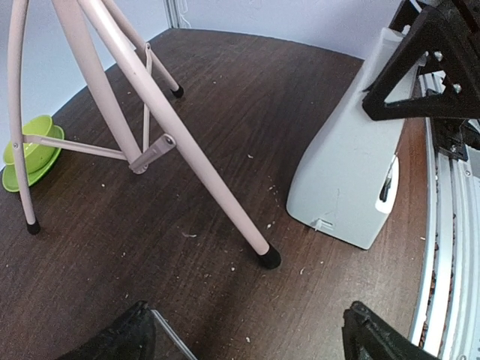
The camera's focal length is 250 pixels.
### Ranked by vertical place in the image, with rank 1 nearest the top edge, which of the green cup seen at [37, 154] or the stand leg seen at [95, 10] has the higher-numbered rank?
[A] the stand leg
[B] the green cup
B

### If the items were numbered upward starting from the bottom of the picture, which of the stand leg seen at [95, 10] or the green cup seen at [37, 154] gets the smaller number?
[A] the stand leg
[B] the green cup
B

